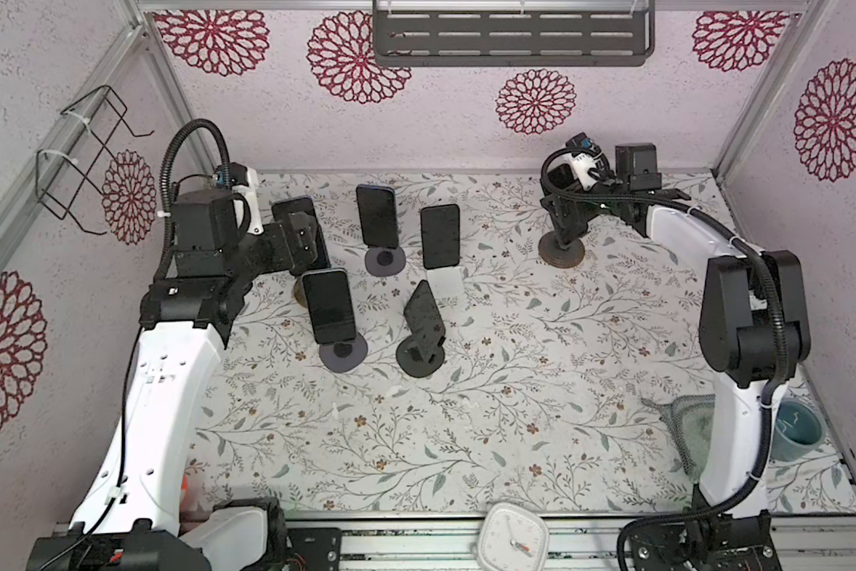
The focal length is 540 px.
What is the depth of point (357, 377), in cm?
93.1
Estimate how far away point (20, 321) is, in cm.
72.4
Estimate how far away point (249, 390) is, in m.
0.915
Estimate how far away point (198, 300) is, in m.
0.522
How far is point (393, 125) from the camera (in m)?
1.192
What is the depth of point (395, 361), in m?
0.950
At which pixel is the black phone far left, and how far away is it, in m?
(320, 252), 0.977 m
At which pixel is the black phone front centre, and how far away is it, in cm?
(428, 326), 102.6 cm
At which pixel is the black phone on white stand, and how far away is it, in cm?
(438, 219), 96.0 cm
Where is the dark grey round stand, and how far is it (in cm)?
(418, 356), 88.5 cm
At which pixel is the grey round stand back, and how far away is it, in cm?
(384, 262), 108.4 cm
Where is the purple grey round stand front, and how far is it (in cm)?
(340, 357), 95.2 cm
